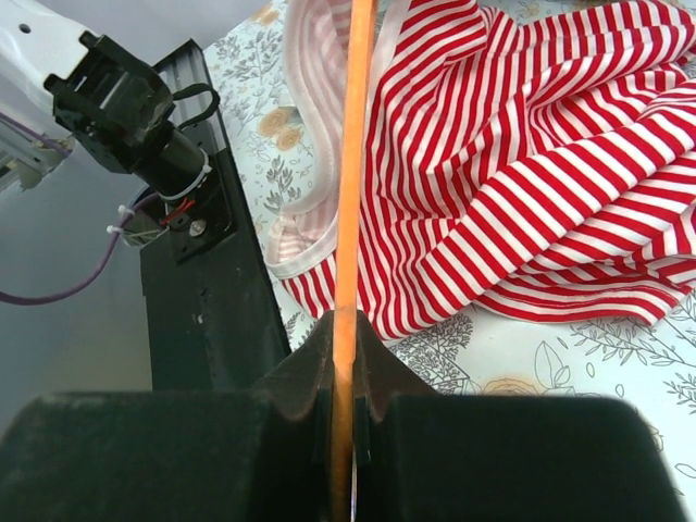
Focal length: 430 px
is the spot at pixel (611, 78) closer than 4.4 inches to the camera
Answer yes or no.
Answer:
No
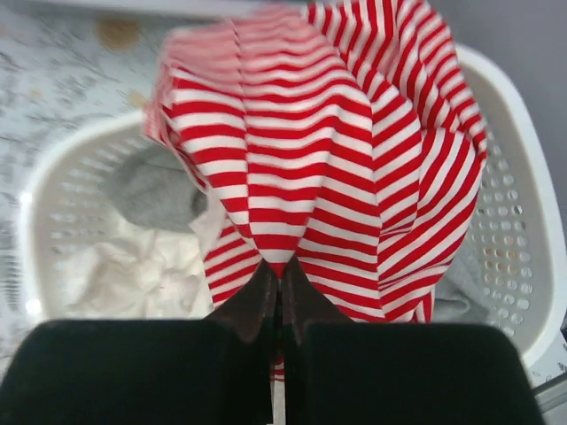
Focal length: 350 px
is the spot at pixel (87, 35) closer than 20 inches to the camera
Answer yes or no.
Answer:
Yes
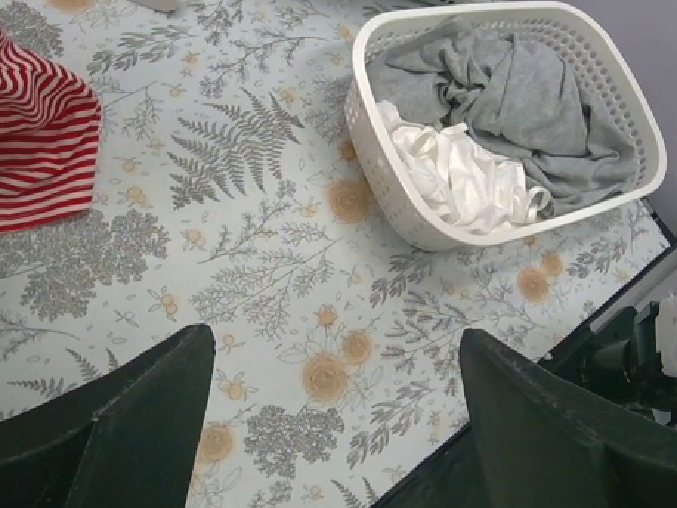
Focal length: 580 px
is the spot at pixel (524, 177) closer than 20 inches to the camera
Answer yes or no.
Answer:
No
